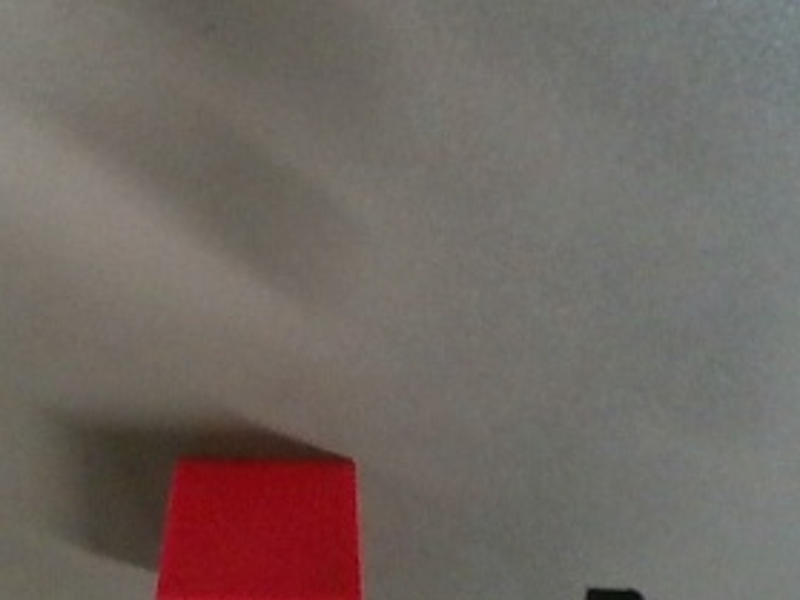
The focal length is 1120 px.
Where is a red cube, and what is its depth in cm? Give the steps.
Pixel: (265, 546)
Edges: (159, 592), (359, 592)
Span in pixels = 359 − 159 = 200 px
Actual span ≈ 3.2 cm
Depth = focal length × actual span ÷ span in pixels = 1120 × 3.2 ÷ 200 = 17.9 cm
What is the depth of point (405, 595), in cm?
22.6
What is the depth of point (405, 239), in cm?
18.2
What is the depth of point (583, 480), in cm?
20.9
